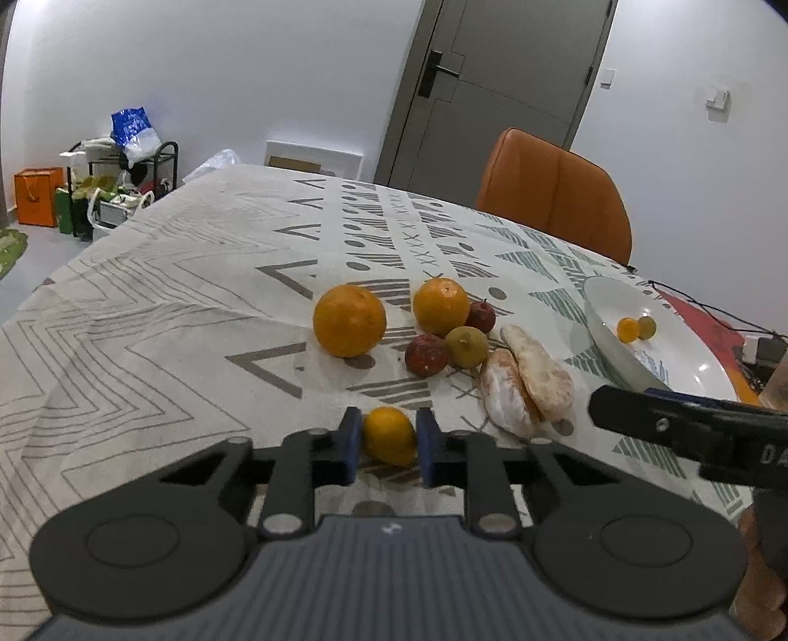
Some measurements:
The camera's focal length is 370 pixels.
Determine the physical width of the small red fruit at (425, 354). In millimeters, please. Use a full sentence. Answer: The real width of the small red fruit at (425, 354) is roughly 25 millimeters.
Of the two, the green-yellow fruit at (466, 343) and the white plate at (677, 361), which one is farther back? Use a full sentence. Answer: Of the two, the green-yellow fruit at (466, 343) and the white plate at (677, 361), the farther is the white plate.
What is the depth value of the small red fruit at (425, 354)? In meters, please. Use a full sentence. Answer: The estimated depth of the small red fruit at (425, 354) from the camera is 0.205 meters.
